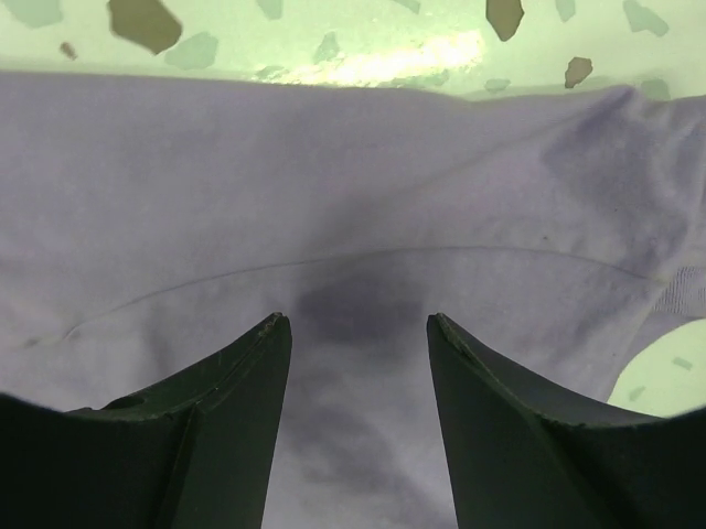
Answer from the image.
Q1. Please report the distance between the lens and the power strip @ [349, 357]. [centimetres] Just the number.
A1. can't see any power strip

Q2. is the surface at [192, 198] closer than 11 cm to the camera
Answer yes or no.
A2. no

